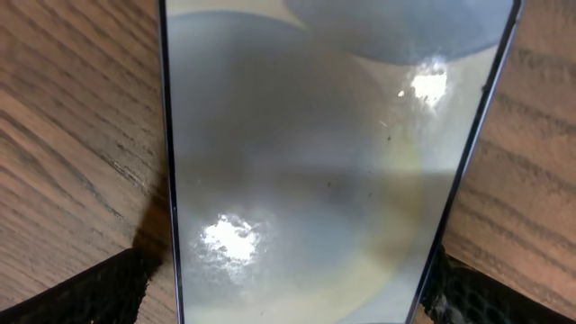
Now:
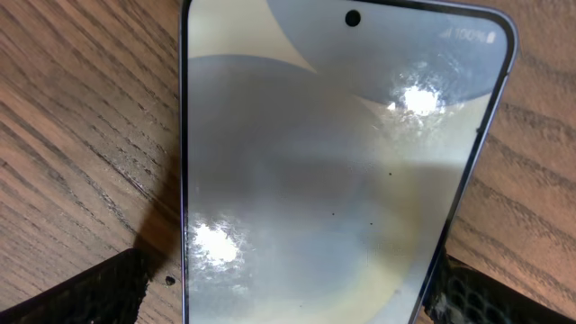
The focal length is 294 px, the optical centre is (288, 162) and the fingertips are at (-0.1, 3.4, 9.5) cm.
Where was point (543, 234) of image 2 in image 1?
[551, 191]
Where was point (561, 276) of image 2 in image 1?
[575, 237]
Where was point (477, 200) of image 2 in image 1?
[475, 157]
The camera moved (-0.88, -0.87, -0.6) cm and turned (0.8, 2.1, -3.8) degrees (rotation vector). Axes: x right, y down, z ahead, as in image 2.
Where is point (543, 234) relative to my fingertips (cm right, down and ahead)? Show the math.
Match in image 1: (551, 191)
Lens distortion: small
Without the rotation = (551, 191) rotated by (-0.8, -2.1, 3.8) degrees = (530, 211)
Parallax in y = 211 − 234 = -23 px
Pixels from centre = 211 − 162 = 49 px
Depth = (focal length × move down − pixels from centre × move ahead) / parallax = (294 × (-0.87) − 49 × (-0.6)) / (-23) = (-255.78 − (-29.4)) / (-23) = -226.38 / (-23) = 9.8 cm
Right of the camera ≈ 8.6 cm
Down from the camera ≈ 2.5 cm
From the fingertips = (right, down, depth) − fingertips = (8.6, 2.5, 9.8) − (-0.1, 3.4, 9.5) = (8.7, -0.9, 0.3) cm
Between the fingers? no
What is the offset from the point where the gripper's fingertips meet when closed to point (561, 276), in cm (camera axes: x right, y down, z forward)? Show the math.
Match in image 1: (575, 237)
Lens distortion: small
Without the rotation = (575, 237) rotated by (-0.8, -2.1, 3.8) degrees = (550, 257)
Parallax in y = 257 − 276 = -19 px
Pixels from centre = 257 − 162 = 95 px
Depth = (focal length × move down − pixels from centre × move ahead) / parallax = (294 × (-0.87) − 95 × (-0.6)) / (-19) = (-255.78 − (-57)) / (-19) = -198.78 / (-19) = 10.5 cm
Right of the camera ≈ 9.9 cm
Down from the camera ≈ 4.1 cm
From the fingertips = (right, down, depth) − fingertips = (9.9, 4.1, 10.5) − (-0.1, 3.4, 9.5) = (10.0, 0.7, 1.0) cm
Between the fingers? no
